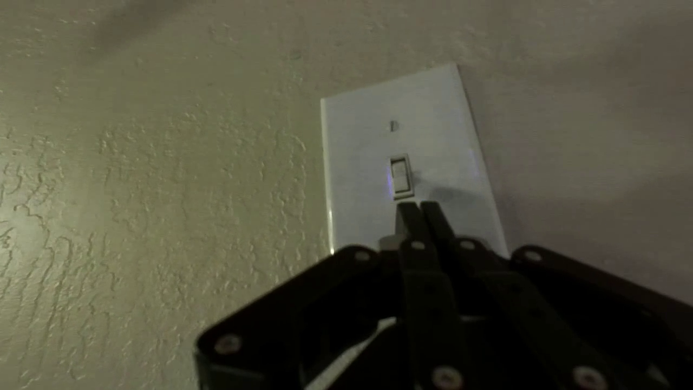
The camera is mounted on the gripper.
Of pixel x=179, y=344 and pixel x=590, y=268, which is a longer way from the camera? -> pixel x=179, y=344
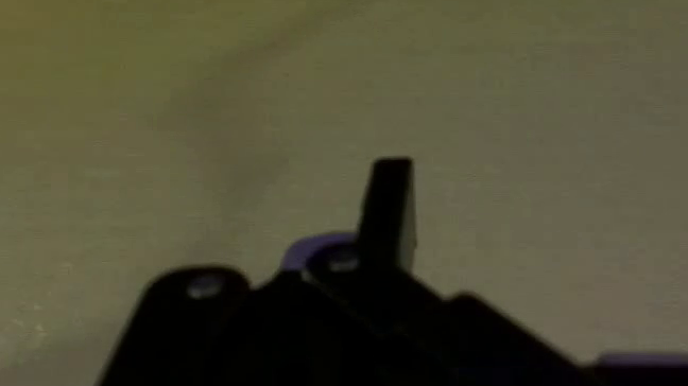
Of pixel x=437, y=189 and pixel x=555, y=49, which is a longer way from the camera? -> pixel x=555, y=49
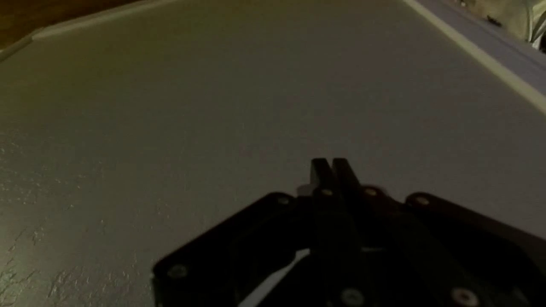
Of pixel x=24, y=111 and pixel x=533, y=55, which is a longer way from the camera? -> pixel x=24, y=111
